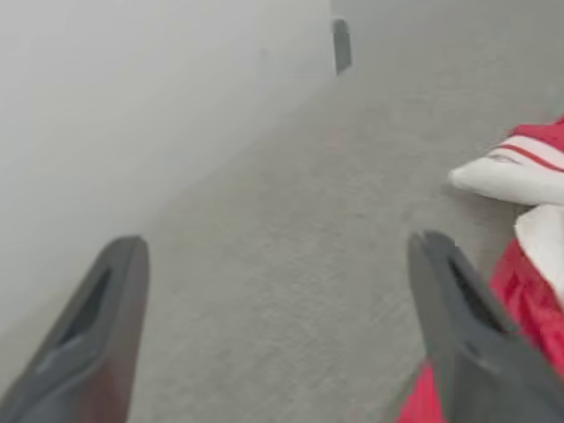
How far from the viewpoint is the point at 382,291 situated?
29.9 centimetres

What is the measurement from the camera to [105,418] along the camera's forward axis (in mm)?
83

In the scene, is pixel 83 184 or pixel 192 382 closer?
pixel 192 382

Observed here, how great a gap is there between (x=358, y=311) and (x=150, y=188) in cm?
28.3

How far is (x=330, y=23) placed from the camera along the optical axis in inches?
24.37

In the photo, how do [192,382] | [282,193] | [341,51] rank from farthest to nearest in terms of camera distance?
[341,51]
[282,193]
[192,382]

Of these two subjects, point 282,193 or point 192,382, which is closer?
point 192,382

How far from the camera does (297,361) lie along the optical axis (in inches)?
10.95

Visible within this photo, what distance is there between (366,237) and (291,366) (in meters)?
0.085

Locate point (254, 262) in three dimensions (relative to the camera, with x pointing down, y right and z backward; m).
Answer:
(0.026, -0.014, -0.334)

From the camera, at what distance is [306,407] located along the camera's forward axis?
0.259 metres

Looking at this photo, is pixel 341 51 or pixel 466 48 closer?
pixel 466 48

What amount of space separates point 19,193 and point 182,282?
0.183 meters

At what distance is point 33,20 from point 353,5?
330 millimetres

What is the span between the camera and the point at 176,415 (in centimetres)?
26.9

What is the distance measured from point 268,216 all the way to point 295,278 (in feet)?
0.177

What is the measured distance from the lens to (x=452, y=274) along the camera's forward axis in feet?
0.302

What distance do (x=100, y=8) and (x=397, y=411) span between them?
1.101 ft

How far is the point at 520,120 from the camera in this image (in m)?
0.391

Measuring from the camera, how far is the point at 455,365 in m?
0.081

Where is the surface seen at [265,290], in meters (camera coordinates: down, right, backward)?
(0.037, -0.009, -0.315)

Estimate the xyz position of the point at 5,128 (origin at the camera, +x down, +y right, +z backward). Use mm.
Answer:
(-55, -183, -425)

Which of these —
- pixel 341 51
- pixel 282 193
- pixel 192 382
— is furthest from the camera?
pixel 341 51
